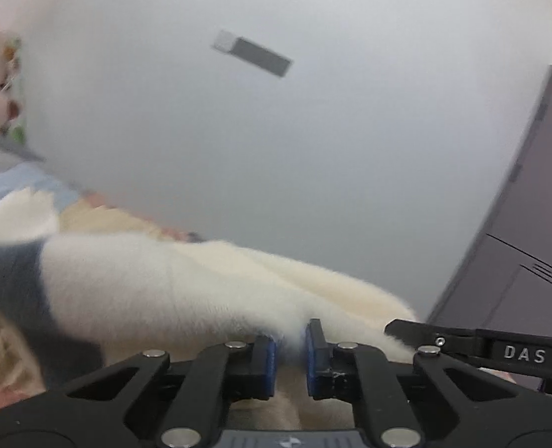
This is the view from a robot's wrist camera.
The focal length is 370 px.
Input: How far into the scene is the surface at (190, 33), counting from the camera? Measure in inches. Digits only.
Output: 58.1
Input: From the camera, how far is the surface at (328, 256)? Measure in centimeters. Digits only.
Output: 173.5
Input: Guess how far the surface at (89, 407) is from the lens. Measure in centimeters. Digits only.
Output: 6.4
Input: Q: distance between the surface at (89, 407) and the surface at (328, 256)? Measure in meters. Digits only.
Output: 1.698
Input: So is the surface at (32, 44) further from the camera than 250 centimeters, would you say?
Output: no
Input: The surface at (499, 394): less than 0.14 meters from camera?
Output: yes
